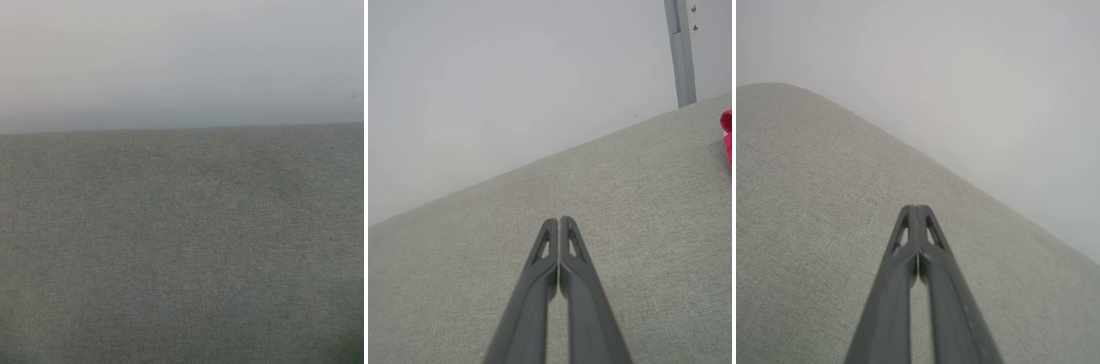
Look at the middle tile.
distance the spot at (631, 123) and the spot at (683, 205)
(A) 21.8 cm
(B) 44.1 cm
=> B
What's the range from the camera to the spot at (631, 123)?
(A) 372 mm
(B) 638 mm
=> B
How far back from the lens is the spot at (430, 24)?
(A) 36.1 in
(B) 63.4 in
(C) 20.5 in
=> C
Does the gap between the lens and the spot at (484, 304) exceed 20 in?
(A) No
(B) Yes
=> A
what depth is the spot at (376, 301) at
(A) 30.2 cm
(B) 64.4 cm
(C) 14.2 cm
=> A
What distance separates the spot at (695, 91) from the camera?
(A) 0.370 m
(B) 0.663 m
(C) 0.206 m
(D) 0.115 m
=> B
